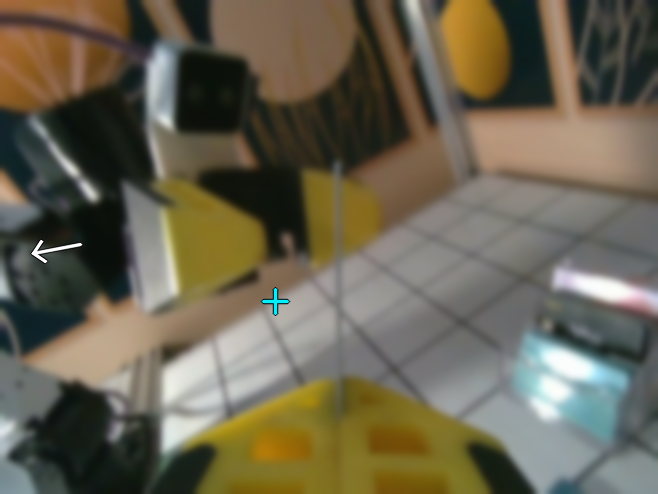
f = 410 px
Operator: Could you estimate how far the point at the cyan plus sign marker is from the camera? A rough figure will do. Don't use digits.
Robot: seventy-three centimetres
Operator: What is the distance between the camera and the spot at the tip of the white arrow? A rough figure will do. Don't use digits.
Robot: twenty-seven centimetres
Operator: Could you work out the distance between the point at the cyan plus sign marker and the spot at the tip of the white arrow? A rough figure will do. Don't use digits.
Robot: forty-seven centimetres
